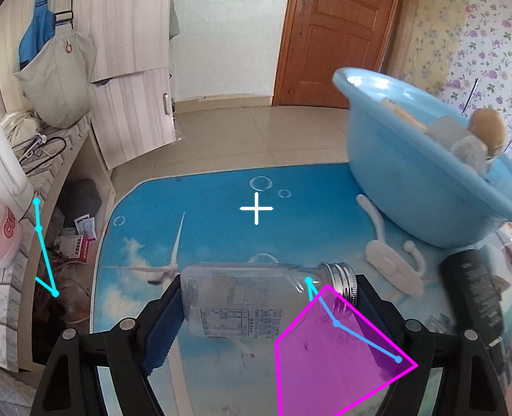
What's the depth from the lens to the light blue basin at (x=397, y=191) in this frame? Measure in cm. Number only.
14
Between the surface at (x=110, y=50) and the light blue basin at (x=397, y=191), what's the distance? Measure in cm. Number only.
81
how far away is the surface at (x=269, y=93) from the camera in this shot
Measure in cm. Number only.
147
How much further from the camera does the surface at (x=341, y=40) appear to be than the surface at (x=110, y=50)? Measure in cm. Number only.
74
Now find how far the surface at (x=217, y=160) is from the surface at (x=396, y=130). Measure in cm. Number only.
103
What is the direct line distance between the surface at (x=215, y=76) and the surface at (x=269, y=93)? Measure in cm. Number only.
41
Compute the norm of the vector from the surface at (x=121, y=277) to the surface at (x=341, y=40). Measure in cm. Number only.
179
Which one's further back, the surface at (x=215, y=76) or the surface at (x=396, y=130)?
surface at (x=215, y=76)
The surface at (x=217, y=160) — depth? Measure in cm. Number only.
108
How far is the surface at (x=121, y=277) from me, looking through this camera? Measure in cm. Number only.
13
